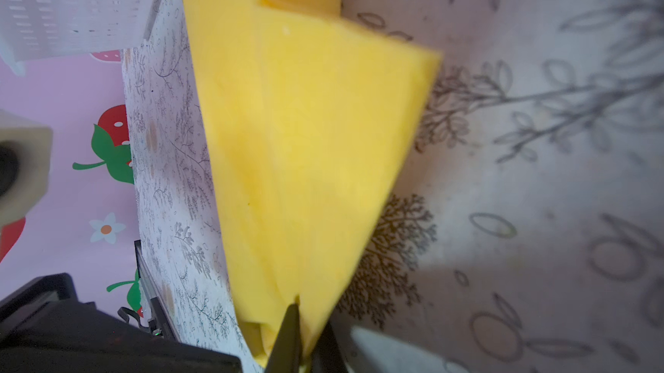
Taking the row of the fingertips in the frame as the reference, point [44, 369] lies below it.
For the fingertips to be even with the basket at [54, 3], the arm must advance 15.7 cm.
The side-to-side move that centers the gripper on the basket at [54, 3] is 17.9 cm to the left.
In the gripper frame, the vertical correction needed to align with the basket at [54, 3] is 10.7 cm up.
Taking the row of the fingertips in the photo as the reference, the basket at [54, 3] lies above it.
